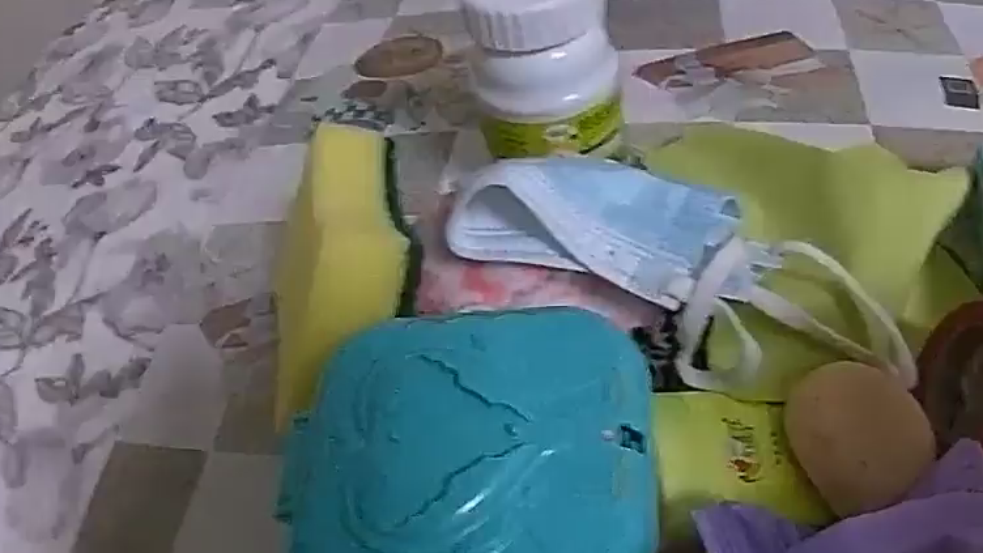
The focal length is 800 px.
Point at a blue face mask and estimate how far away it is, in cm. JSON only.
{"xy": [652, 237], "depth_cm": 21.8}
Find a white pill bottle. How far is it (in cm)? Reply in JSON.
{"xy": [544, 84], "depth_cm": 27.5}
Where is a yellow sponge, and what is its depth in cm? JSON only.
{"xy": [348, 260], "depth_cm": 21.4}
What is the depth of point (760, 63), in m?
0.372
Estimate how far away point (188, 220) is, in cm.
38.4
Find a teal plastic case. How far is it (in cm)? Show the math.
Pixel: (472, 479)
Opposite edges: (280, 490), (652, 467)
Apparent size = √((652 − 280)² + (490 − 467)²) = 373 px
True size ≈ 8.5 cm
Depth = focal length × true size / apparent size = 800 × 8.5 / 373 = 18.2 cm
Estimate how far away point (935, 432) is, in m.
0.224
